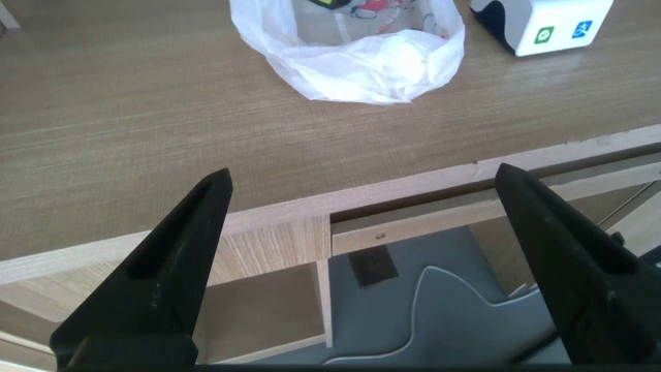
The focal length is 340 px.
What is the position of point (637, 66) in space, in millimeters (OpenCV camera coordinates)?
(332, -133, 361)

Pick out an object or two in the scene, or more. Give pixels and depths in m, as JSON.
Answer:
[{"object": "shopping bag", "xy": [355, 47], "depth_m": 0.261}]

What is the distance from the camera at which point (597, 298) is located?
7.5cm

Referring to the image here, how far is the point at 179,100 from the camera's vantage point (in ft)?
1.06

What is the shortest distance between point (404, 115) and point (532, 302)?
2.897 feet

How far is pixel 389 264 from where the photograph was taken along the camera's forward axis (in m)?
0.99

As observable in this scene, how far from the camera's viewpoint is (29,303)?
307 millimetres

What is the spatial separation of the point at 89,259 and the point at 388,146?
245mm

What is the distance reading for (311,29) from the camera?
39.2 centimetres

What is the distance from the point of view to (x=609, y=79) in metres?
0.35

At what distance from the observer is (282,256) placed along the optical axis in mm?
357

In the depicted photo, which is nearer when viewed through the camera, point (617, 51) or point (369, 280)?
point (617, 51)

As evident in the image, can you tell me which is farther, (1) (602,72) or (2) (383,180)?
(1) (602,72)

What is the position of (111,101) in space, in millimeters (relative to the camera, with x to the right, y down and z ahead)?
(-208, -85, 322)

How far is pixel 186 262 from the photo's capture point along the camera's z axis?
91 mm

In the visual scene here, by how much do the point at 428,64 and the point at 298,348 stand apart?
30.91 inches

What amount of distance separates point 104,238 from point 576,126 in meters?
0.40

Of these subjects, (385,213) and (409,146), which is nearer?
(409,146)
